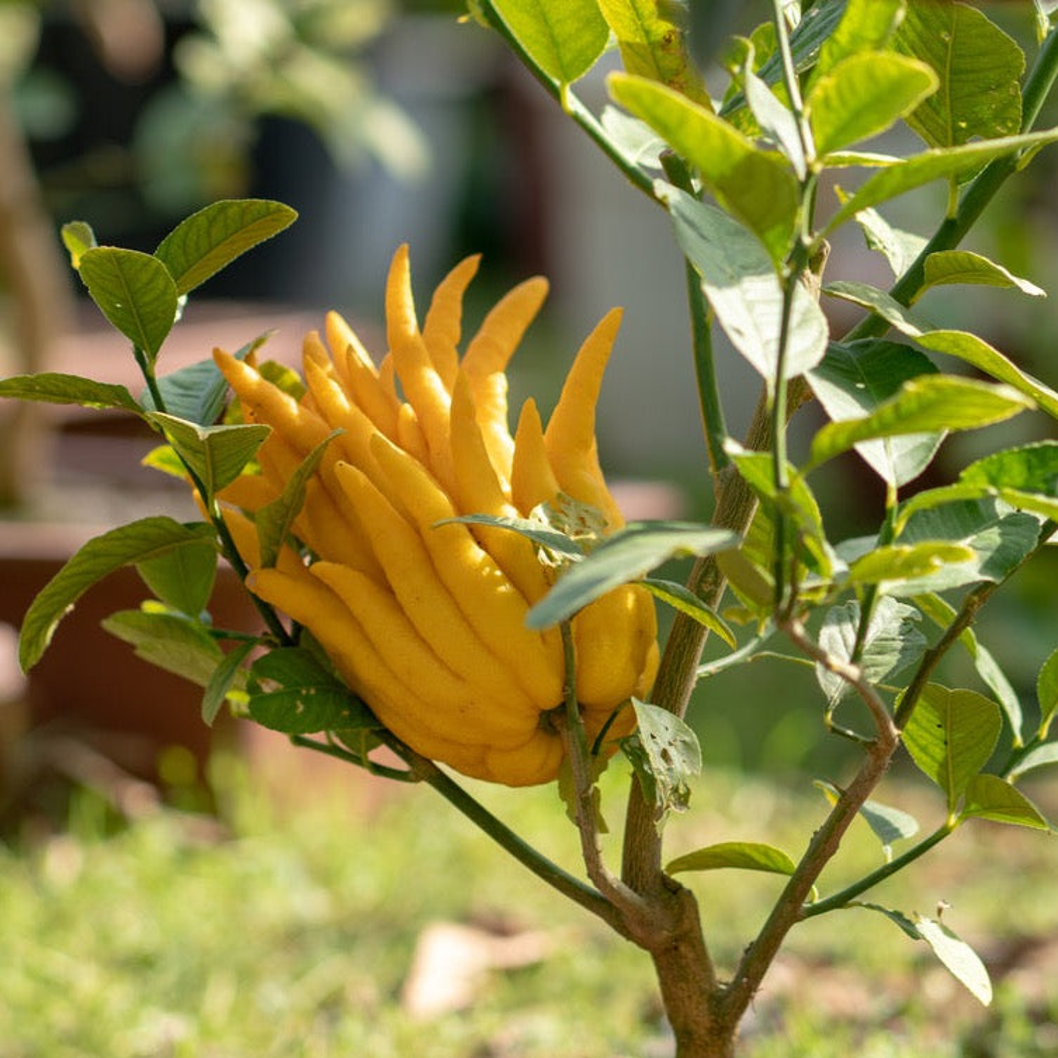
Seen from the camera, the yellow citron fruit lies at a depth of 81.2 cm.
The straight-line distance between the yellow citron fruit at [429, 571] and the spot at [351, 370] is 9.5 cm.
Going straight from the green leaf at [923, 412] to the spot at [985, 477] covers 7.4 cm.
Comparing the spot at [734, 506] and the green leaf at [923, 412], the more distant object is the spot at [734, 506].
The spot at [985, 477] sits 74.7 cm from the camera.
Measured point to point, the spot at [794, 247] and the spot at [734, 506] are 14.0 cm apart.
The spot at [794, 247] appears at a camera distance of 70.7 cm.
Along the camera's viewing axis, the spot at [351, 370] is 86.5 cm out.
